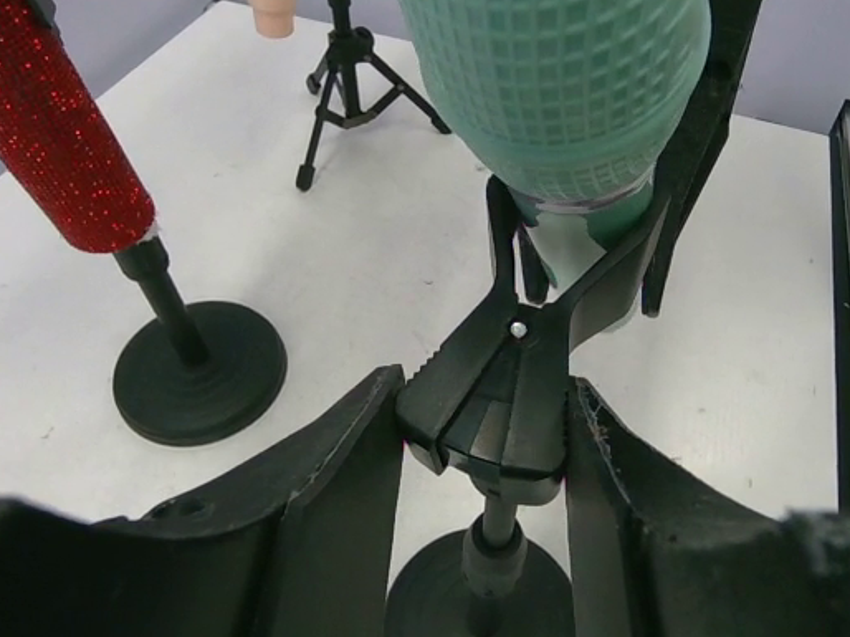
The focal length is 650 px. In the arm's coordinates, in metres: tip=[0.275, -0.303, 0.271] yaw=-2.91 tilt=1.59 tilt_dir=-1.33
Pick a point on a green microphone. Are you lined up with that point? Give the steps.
Green microphone: at (558, 20)
Going straight down, the gripper lands at: (482, 388)
Error right in the image ≈ 0.009 m
Error up in the image ≈ 0.010 m
Image right, in the arm's axes = (cos(yaw), sin(yaw)) = (cos(-2.91), sin(-2.91)) = (-0.973, -0.230)
Image up, in the arm's axes = (-sin(yaw), cos(yaw)) = (0.230, -0.973)
Move = error right × image right + error up × image up = 0.009 × (-0.973, -0.230) + 0.010 × (0.230, -0.973) = (-0.006, -0.012) m
Target = tip + move = (0.275, -0.303) + (-0.006, -0.012) = (0.269, -0.315) m
Distance to move = √((-0.006)² + (-0.012)²) = 0.013 m
Lined up (within 0.02 m)? 0.013 < 0.02, so yes
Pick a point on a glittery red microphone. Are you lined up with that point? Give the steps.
Glittery red microphone: at (200, 371)
Going straight down, the gripper lands at: (482, 388)
Error right in the image ≈ -0.184 m
Error up in the image ≈ 0.158 m
Image right, in the arm's axes = (cos(yaw), sin(yaw)) = (cos(-2.91), sin(-2.91)) = (-0.973, -0.230)
Image up, in the arm's axes = (-sin(yaw), cos(yaw)) = (0.230, -0.973)
Move = error right × image right + error up × image up = -0.184 × (-0.973, -0.230) + 0.158 × (0.230, -0.973) = (0.215, -0.111) m
Target = tip + move = (0.275, -0.303) + (0.215, -0.111) = (0.490, -0.414) m
Distance to move = √(0.215² + (-0.111)²) = 0.242 m
Lined up (within 0.02 m)? 0.242 ≥ 0.02, so no
